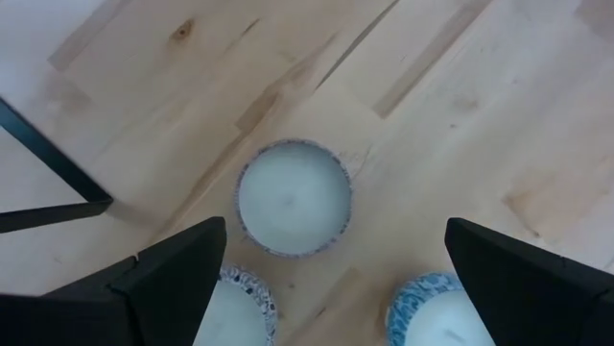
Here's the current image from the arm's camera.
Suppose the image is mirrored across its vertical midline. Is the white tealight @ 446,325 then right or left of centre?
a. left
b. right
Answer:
a
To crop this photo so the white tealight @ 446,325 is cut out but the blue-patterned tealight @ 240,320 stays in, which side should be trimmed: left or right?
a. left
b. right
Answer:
b
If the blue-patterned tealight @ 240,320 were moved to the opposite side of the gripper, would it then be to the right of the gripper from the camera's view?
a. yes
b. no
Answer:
a
